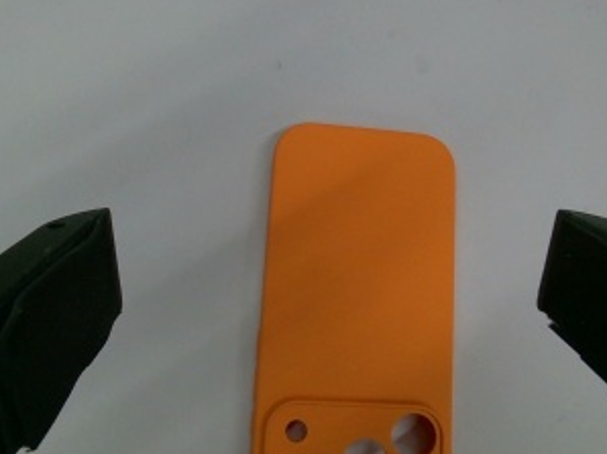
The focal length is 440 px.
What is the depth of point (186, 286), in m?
0.18
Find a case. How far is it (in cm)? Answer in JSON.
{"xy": [359, 288], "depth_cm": 17.2}
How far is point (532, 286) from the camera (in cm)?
19.0
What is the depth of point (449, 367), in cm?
17.0
